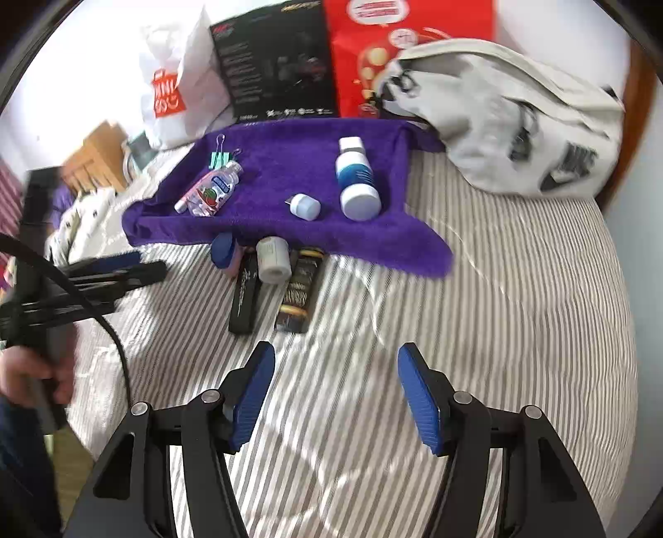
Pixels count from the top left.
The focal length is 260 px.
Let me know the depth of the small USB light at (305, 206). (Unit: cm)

23.6 cm

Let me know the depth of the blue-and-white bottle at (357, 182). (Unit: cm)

22.4 cm

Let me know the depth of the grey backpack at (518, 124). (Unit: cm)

17.0 cm

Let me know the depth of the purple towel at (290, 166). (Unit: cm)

30.7 cm

